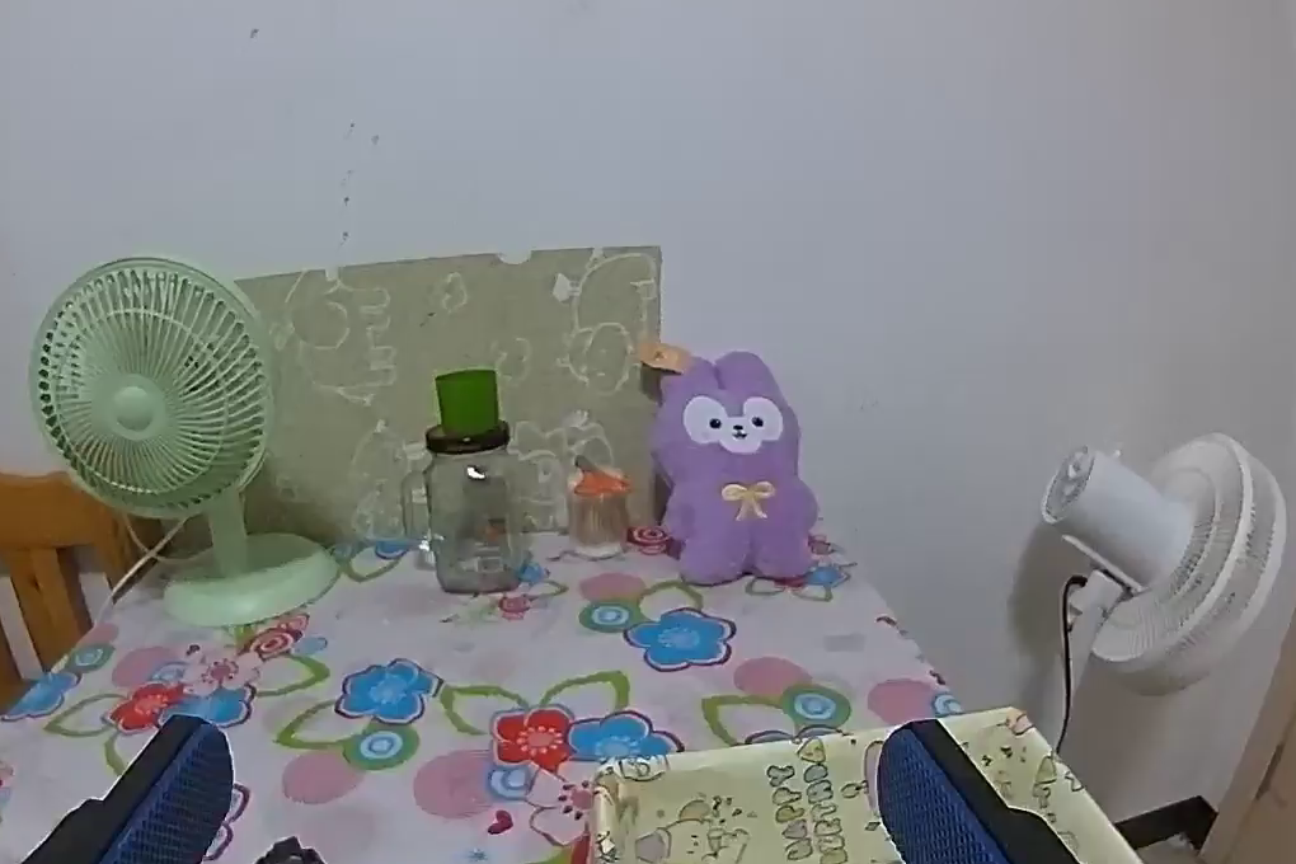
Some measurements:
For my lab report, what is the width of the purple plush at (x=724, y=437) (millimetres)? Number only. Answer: 119
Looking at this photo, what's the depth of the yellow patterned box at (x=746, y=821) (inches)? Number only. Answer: 12
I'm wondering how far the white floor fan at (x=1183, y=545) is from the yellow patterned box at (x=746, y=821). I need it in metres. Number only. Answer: 0.63
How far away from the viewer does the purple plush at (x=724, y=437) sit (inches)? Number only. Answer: 27
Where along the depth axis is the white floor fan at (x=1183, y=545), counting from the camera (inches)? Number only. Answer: 24
